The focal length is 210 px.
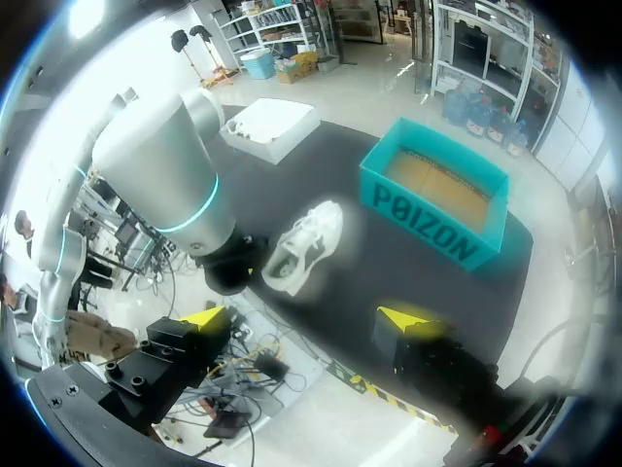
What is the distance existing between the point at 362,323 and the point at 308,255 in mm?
221

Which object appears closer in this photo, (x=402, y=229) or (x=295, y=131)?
(x=402, y=229)

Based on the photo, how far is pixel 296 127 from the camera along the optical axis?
71.5 cm

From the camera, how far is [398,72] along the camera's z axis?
7.466 ft

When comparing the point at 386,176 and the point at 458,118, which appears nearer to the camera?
the point at 386,176

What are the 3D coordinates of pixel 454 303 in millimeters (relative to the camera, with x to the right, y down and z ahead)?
(398, 178, 416)

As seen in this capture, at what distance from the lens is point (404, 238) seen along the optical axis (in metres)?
0.53

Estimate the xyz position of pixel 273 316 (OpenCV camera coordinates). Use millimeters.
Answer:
(-192, 498, 1188)

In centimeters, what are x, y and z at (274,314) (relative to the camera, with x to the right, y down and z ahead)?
(-18.7, 49.0, 120.3)

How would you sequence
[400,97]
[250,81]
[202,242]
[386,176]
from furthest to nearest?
[250,81]
[400,97]
[386,176]
[202,242]

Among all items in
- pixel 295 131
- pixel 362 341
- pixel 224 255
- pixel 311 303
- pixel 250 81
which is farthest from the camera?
pixel 250 81

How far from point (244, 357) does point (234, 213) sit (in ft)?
2.99

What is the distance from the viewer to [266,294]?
55.5cm

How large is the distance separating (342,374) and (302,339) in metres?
0.34

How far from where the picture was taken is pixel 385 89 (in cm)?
209.0

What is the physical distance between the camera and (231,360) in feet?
3.32

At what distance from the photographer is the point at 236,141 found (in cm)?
80.8

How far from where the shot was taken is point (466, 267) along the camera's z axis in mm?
430

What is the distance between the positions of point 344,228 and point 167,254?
1853 mm

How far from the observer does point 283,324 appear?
3.777 feet

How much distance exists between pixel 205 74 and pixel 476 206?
5453 mm

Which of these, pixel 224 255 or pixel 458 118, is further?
pixel 458 118

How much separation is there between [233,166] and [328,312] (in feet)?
2.27
